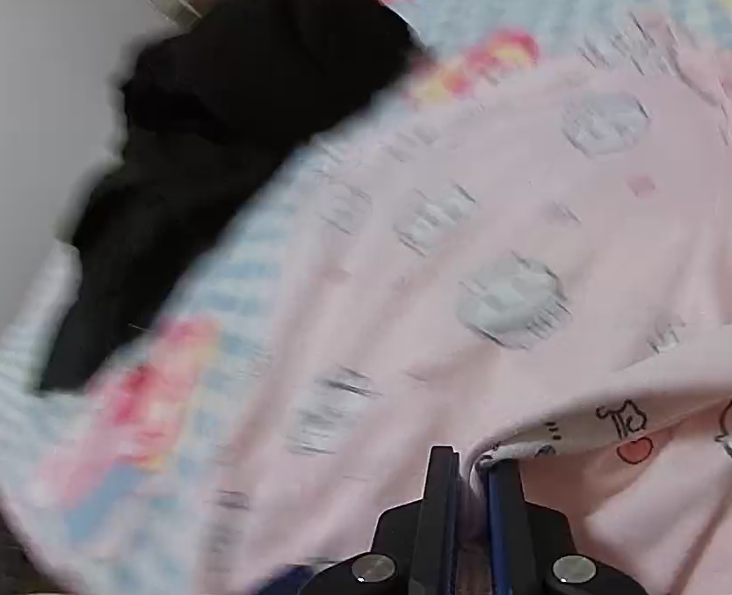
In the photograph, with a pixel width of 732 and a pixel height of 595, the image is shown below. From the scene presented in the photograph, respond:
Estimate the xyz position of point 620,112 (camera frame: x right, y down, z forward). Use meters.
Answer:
(0.122, -0.094, 0.235)

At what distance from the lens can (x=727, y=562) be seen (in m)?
0.10

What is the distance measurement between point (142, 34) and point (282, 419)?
2557mm

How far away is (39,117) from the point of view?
1.90 m

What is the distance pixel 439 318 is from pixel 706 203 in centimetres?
12.0

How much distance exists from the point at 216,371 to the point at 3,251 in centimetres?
203.5

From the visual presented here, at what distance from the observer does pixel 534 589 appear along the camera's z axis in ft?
0.24

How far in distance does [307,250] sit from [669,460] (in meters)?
0.25

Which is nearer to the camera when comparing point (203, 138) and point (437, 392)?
point (437, 392)

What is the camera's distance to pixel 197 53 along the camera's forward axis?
400mm

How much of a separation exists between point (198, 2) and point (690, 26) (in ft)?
8.77

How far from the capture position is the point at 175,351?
14.62 inches

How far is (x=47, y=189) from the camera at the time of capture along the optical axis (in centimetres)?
193.3

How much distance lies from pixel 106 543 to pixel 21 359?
0.53m

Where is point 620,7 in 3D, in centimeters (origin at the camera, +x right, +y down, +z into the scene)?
(16.0, -19.8, 29.5)

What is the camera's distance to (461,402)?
194 millimetres

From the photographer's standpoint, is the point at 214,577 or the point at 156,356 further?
the point at 156,356

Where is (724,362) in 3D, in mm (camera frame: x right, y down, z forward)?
(93, 16, 118)

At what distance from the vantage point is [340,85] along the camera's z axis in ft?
1.36

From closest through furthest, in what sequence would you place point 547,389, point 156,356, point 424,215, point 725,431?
point 725,431 → point 547,389 → point 424,215 → point 156,356

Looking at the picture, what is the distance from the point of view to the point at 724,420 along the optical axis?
0.12 m

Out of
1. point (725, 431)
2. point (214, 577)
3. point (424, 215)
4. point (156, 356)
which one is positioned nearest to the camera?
point (725, 431)

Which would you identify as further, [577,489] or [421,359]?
[421,359]
